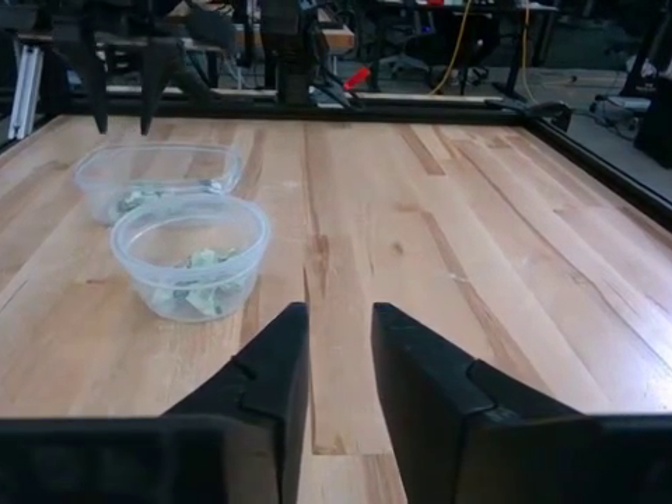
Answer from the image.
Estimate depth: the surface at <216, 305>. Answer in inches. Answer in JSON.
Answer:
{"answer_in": 11.7}
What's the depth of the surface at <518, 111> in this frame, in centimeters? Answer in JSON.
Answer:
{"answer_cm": 72.5}
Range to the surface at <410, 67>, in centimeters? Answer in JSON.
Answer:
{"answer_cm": 354.3}
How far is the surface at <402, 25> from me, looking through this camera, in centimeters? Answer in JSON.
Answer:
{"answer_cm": 336.6}
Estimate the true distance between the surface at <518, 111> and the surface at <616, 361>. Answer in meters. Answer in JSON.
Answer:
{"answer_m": 0.525}
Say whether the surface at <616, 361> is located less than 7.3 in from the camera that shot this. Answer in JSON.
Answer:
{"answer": false}
